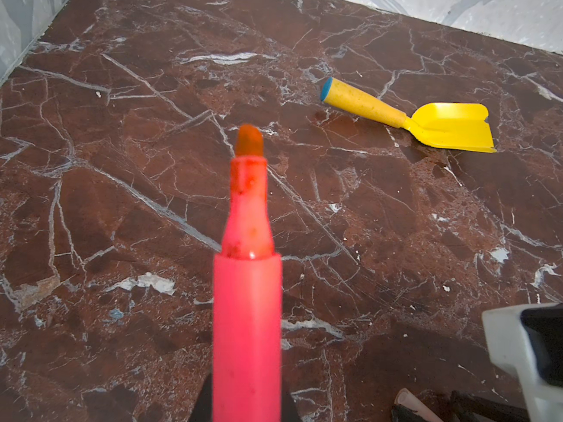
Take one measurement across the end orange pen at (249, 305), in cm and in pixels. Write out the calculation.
Actual span ≈ 1.4 cm
Edges: (213, 305), (281, 306)
Span in pixels = sqrt((281 - 213)^2 + (306 - 305)^2) = 68 px
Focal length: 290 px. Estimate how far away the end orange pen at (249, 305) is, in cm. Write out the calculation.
Distance from the camera = focal length * actual span / span in pixels = 290 * 1.4 / 68 = 6.0 cm
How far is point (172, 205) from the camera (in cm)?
27.7
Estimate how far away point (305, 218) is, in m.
0.287
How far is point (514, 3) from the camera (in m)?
0.454
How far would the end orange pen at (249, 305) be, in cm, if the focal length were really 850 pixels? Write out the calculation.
Distance from the camera = focal length * actual span / span in pixels = 850 * 1.4 / 68 = 17.5 cm
